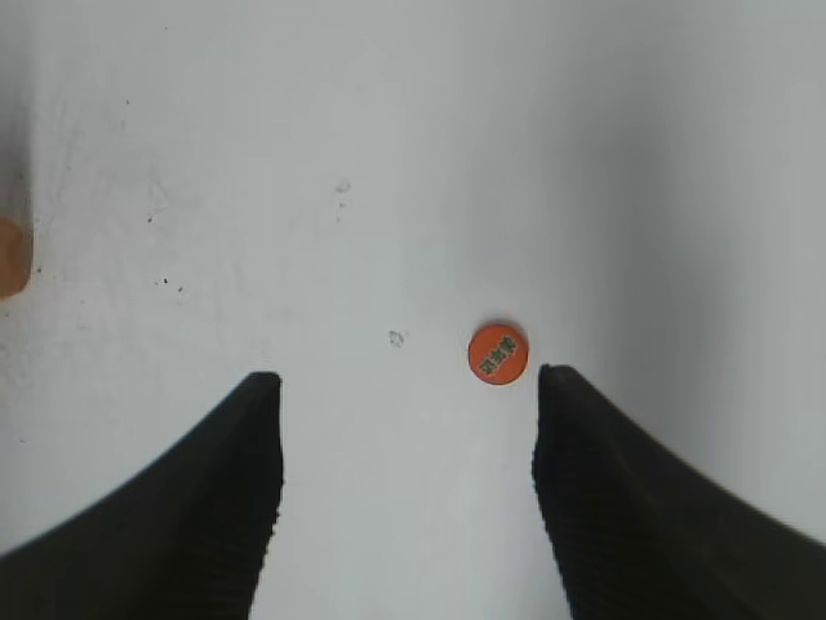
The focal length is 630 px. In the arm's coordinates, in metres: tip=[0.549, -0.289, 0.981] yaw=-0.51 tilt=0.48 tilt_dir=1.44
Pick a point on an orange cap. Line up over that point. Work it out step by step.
Orange cap: pixel (497, 351)
Spot straight below the gripper: (476, 343)
Offset right in the picture ~ 0.010 m
Offset up in the picture ~ -0.004 m
Picture right, in the arm's axes = (cos(yaw), sin(yaw)) = (cos(-0.51), sin(-0.51)) = (0.873, -0.488)
Picture up, in the arm's axes = (-sin(yaw), cos(yaw)) = (0.488, 0.873)
Move = offset right * picture right + offset up * picture up = 0.010 * (0.873, -0.488) + (-0.004) * (0.488, 0.873) = (0.007, -0.008) m
New position = tip + move = (0.549, -0.289) + (0.007, -0.008) = (0.556, -0.297) m
Length of the move = sqrt(0.007**2 + (-0.008)**2) = 0.011 m
Lined up before the move (within 0.02 m)? 0.011 < 0.02, so yes
